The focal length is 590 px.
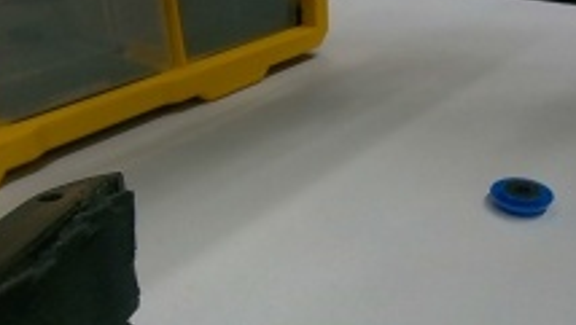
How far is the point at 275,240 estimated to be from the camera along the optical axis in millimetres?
258

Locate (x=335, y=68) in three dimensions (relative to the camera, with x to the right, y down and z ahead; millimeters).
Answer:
(37, -72, 449)

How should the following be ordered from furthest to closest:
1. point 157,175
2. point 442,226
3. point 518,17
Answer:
point 518,17, point 157,175, point 442,226

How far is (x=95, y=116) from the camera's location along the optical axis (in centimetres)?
35.0

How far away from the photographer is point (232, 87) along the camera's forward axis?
1.351ft

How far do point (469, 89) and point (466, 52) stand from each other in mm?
82

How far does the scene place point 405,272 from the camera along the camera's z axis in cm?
23.1

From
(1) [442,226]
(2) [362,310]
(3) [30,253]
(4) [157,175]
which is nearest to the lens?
(3) [30,253]

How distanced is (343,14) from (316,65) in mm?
149

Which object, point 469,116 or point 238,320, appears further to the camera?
point 469,116

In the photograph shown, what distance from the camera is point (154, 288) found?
0.24 m

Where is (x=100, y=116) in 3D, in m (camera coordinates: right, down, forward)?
(-0.105, -0.026, 0.352)

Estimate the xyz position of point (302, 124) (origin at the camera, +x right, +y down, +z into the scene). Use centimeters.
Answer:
(1.0, -2.3, 36.1)

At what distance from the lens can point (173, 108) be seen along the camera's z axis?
0.40 metres

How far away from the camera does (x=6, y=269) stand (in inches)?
2.83

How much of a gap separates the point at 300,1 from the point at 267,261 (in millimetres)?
269

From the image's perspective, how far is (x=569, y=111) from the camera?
1.164 feet

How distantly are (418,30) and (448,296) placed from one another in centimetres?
36.1

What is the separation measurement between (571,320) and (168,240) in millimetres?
170

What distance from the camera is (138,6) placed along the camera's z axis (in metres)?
0.36

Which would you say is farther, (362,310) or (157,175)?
(157,175)

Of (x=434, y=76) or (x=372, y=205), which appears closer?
(x=372, y=205)

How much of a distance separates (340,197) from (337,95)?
0.435ft
